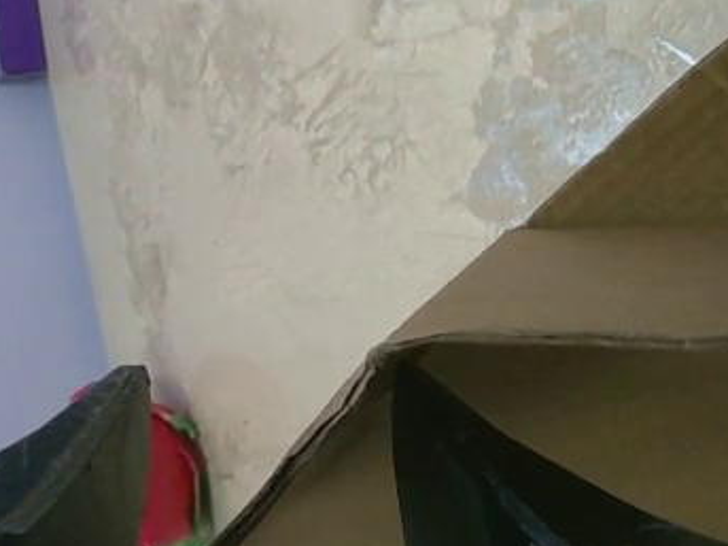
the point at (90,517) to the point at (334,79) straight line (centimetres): 27.0
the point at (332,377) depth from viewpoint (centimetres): 38.4
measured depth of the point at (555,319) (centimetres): 10.4
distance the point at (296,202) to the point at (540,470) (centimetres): 29.7
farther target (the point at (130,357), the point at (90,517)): point at (130,357)
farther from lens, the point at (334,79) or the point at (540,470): point at (334,79)
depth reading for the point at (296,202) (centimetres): 38.4
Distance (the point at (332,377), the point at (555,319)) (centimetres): 28.5
